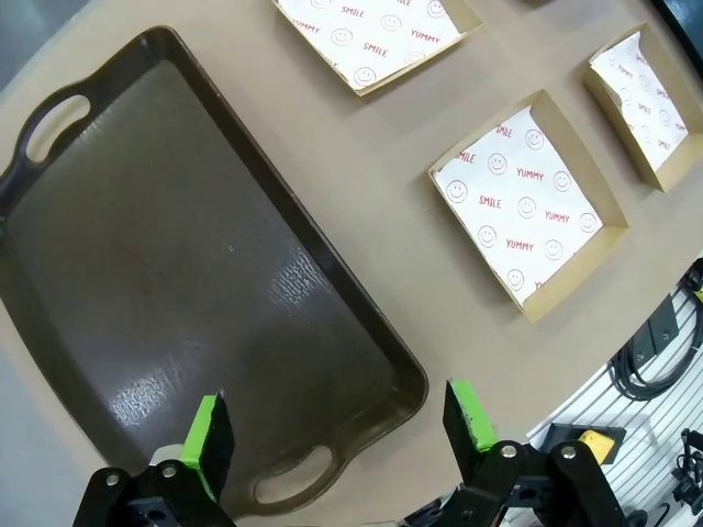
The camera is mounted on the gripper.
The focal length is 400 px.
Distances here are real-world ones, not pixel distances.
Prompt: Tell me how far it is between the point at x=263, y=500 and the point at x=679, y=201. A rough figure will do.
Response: approx. 524 millimetres

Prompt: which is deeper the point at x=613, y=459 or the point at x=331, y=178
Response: the point at x=613, y=459

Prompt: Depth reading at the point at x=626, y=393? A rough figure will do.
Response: approx. 481 millimetres

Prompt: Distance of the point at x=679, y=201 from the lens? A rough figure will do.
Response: approx. 321 millimetres

